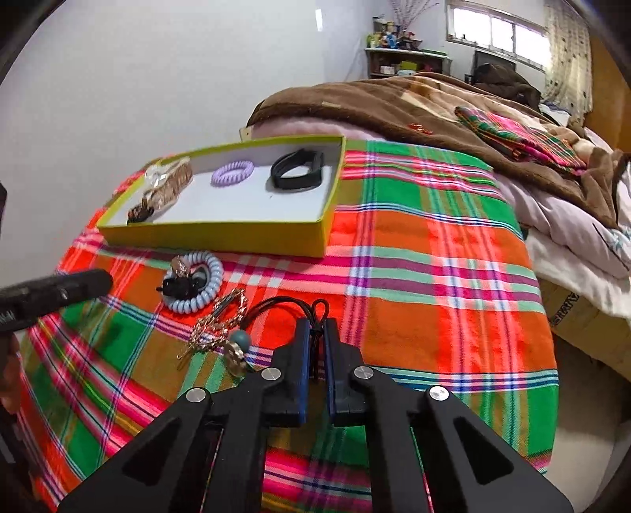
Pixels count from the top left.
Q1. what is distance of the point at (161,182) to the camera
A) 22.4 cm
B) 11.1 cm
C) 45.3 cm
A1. A

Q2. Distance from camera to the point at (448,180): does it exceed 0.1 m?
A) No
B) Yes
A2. B

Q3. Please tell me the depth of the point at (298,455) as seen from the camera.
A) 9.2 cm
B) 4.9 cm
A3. A

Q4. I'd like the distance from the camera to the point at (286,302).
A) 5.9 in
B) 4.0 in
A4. A

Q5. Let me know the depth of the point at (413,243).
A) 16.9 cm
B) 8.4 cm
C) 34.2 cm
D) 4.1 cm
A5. A

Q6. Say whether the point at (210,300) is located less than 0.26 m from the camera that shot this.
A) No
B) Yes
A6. B

